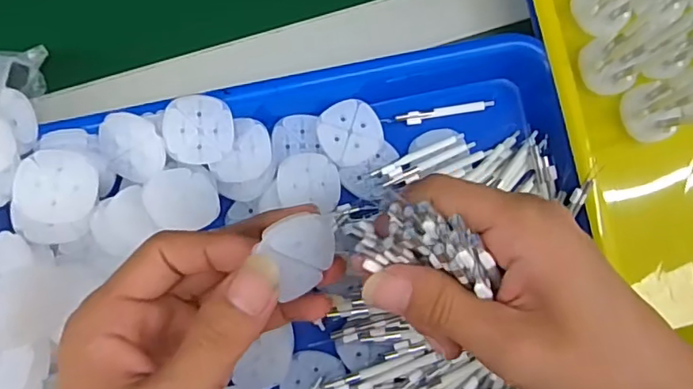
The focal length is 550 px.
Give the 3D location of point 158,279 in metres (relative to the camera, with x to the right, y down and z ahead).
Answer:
(-0.073, 0.033, 0.216)

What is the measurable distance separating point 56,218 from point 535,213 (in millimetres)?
224

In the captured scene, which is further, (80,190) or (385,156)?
(385,156)

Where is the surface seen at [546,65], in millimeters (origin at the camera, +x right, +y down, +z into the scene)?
(115, -75, 311)

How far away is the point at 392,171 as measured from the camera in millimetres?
314

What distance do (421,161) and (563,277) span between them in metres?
0.14

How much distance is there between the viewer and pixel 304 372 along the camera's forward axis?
0.31 m

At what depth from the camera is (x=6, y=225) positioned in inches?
10.73

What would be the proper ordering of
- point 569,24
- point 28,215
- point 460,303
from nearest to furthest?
point 460,303 < point 28,215 < point 569,24

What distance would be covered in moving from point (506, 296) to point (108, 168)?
21.6cm

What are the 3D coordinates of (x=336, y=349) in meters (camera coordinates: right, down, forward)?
(-0.006, 0.088, 0.312)

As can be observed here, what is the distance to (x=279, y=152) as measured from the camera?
320mm

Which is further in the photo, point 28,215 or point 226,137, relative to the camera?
point 226,137

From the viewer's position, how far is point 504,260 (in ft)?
0.64

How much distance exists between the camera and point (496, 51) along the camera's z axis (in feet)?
1.06

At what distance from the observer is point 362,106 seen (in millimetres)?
315

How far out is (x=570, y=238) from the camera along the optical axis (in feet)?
0.62

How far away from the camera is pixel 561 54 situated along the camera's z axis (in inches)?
12.21

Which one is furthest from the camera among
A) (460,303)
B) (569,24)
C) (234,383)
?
(569,24)

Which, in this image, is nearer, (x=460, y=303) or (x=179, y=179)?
(x=460, y=303)

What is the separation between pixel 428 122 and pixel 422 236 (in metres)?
0.14

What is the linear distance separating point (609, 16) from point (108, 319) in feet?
1.06

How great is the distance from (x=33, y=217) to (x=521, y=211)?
225 millimetres
